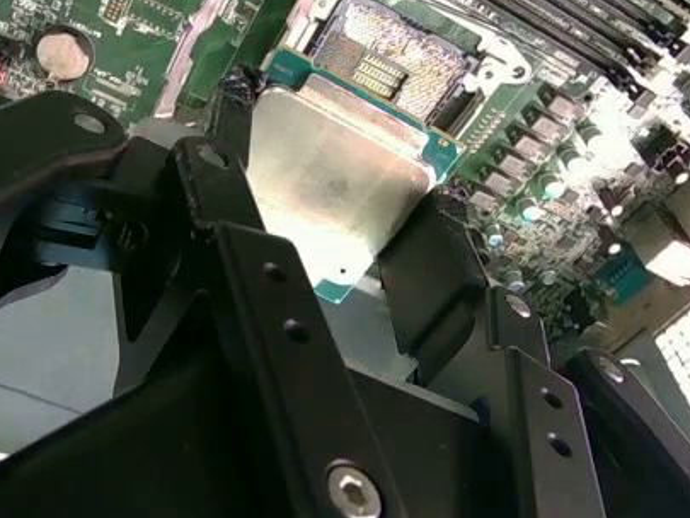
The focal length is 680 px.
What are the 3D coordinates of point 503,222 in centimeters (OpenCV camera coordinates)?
(7.2, -1.7, 31.5)

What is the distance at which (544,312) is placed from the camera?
0.355 m

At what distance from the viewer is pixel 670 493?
0.338 feet

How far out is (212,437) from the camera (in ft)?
0.240

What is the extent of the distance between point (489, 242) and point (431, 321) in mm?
186

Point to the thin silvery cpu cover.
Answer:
(191, 41)

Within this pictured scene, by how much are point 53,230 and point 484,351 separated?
0.072 m

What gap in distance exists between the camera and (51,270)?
10.6cm

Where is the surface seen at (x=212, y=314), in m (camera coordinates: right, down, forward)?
(-0.017, 0.007, 0.087)

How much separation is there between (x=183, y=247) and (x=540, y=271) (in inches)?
10.45

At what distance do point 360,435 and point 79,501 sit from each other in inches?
1.11

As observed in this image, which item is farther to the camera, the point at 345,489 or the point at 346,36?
the point at 346,36

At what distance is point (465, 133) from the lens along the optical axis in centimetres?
28.4

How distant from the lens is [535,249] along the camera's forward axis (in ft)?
1.071

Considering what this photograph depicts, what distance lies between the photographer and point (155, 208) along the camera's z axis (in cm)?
10.7

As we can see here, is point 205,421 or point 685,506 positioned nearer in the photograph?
point 205,421

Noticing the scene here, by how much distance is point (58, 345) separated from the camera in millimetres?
210

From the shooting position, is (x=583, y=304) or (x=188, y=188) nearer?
(x=188, y=188)
